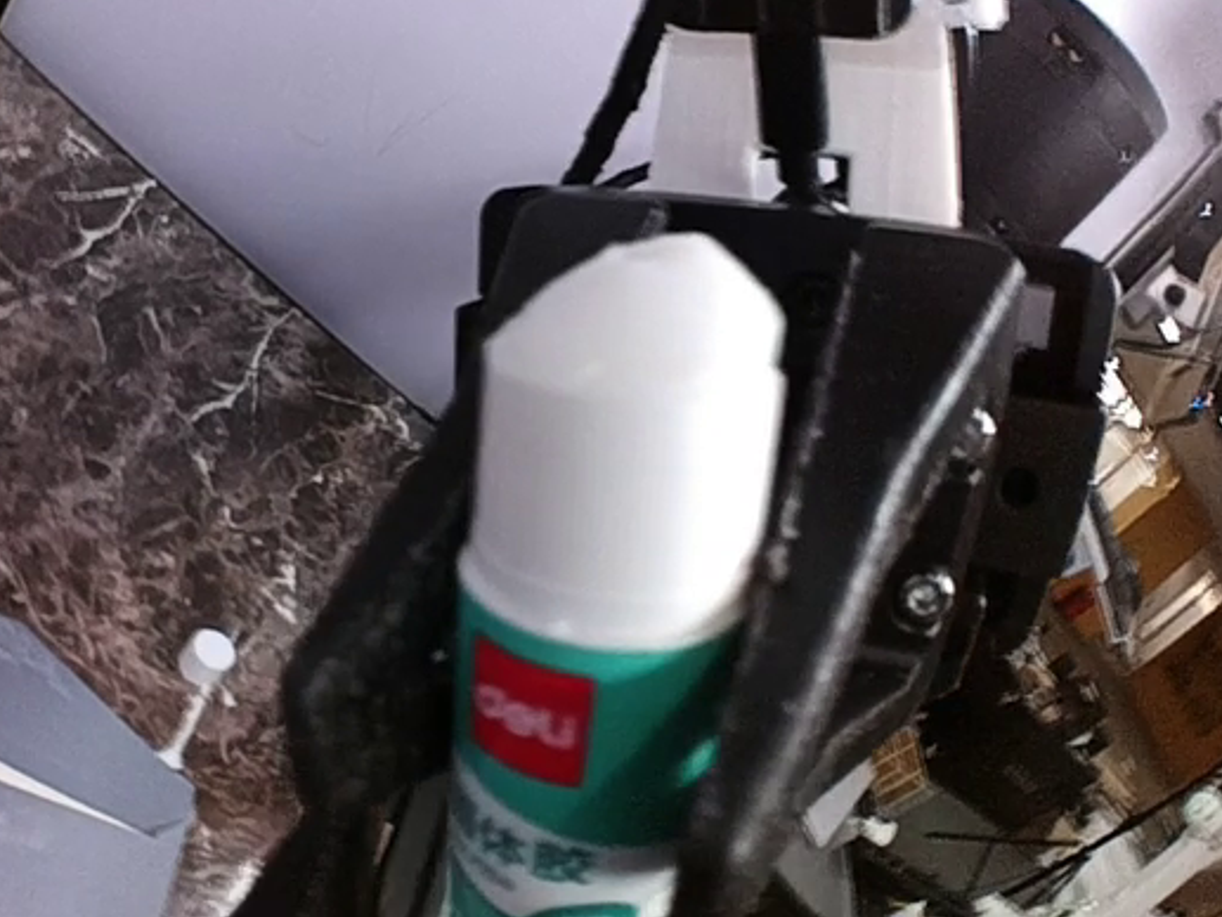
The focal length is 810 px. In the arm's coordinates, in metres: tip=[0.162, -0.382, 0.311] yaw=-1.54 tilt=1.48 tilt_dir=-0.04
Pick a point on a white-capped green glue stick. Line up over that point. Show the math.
White-capped green glue stick: at (625, 471)
Going straight down, the gripper lands at: (512, 785)
Error right in the picture: about -0.035 m, after correcting for the viewing angle (in raw pixels, the point is right of the landing spot)
Error up in the picture: about -0.014 m, after correcting for the viewing angle (in raw pixels, the point is above the landing spot)
Picture right, in the arm's axes = (cos(yaw), sin(yaw)) = (cos(-1.54), sin(-1.54)) = (0.031, -1.000)
Picture up, in the arm's axes = (-sin(yaw), cos(yaw)) = (1.000, 0.031)
Move = error right * picture right + error up * picture up = -0.035 * (0.031, -1.000) + (-0.014) * (1.000, 0.031) = (-0.015, 0.035) m
Target = tip + move = (0.162, -0.382) + (-0.015, 0.035) = (0.147, -0.347) m
Length of the move = sqrt((-0.015)^2 + 0.035^2) = 0.038 m
Lined up already (within 0.02 m)? 0.038 >= 0.02, so no
